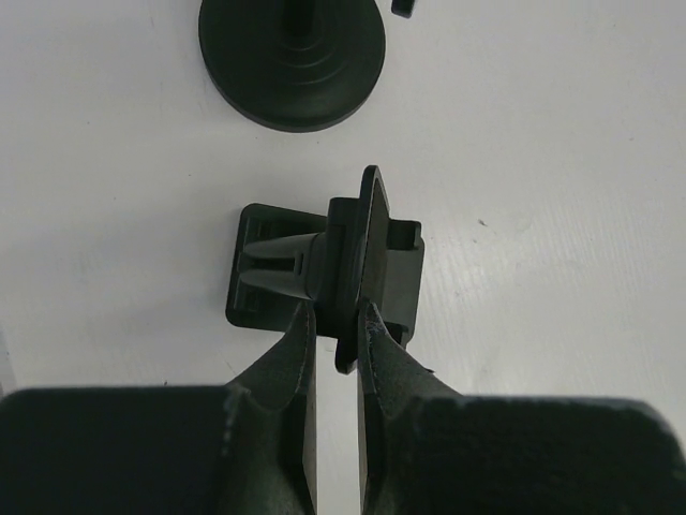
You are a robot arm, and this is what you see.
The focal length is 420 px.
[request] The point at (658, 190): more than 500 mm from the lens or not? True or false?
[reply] false
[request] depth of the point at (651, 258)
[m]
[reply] Approximately 0.301 m.
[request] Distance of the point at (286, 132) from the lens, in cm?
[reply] I'd estimate 25.7 cm.
